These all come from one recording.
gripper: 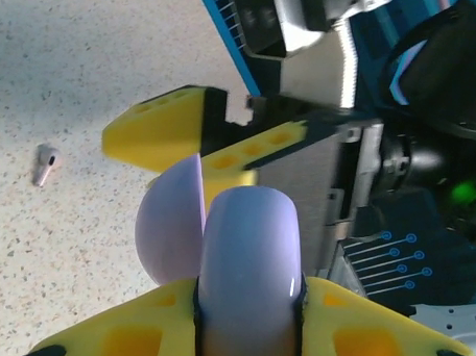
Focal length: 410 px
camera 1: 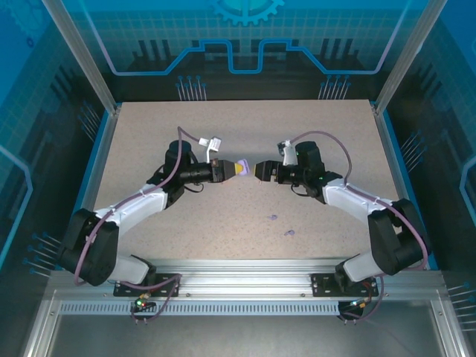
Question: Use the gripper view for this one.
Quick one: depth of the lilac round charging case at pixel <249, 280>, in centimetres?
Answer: Approx. 7.4 centimeters

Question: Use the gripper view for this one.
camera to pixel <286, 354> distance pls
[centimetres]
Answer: Approx. 7.5 centimeters

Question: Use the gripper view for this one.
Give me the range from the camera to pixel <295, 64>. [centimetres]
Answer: Approx. 19.9 centimeters

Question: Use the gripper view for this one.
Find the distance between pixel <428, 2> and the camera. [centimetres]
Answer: Approx. 58.9 centimeters

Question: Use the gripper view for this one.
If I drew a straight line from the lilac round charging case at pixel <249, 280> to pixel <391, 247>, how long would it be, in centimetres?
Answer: Approx. 73.8 centimeters

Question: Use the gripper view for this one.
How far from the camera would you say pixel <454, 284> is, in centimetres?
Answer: Approx. 73.5 centimeters

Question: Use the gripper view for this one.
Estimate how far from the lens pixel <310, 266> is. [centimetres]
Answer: Approx. 15.9 centimeters

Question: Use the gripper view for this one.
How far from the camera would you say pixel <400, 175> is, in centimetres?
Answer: Approx. 22.6 centimeters

